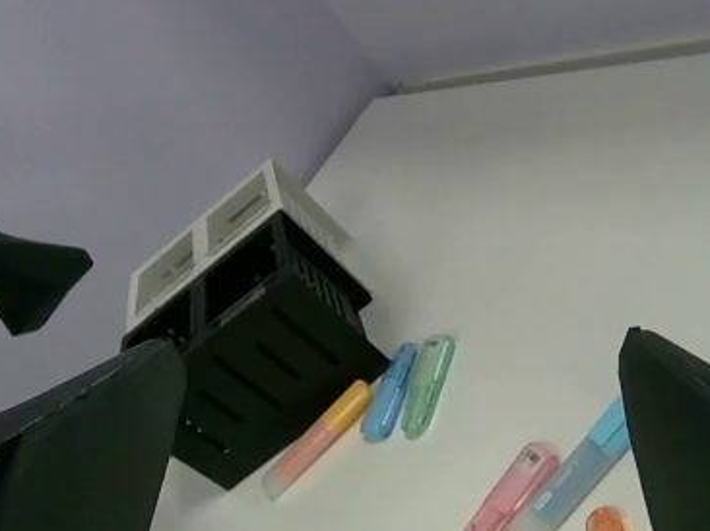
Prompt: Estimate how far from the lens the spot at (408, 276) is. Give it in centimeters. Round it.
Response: 70 cm.

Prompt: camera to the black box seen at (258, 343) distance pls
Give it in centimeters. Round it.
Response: 59 cm.

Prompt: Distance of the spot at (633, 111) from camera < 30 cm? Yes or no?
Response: No.

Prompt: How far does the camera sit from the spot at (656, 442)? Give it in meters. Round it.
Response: 0.12 m.

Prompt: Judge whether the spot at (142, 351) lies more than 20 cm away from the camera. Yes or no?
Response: No.

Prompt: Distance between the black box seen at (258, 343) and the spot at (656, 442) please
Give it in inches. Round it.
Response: 19 in.

